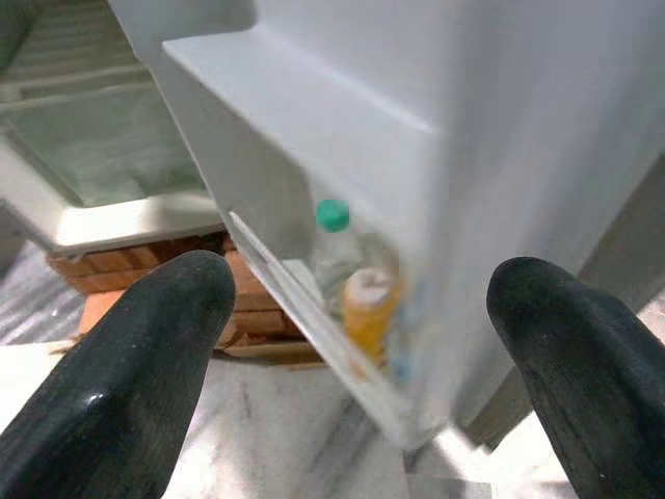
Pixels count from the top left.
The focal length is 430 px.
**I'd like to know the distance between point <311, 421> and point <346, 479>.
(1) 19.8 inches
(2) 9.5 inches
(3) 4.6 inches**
3

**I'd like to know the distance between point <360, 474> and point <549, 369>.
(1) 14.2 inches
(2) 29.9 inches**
2

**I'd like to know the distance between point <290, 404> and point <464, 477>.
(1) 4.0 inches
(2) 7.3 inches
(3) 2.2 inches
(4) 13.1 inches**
4

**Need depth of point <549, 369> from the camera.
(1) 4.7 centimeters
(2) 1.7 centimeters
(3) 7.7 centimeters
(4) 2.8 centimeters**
3

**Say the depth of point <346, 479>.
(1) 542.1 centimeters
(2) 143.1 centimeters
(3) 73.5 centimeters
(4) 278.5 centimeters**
3

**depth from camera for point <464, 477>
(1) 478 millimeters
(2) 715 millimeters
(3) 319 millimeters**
2

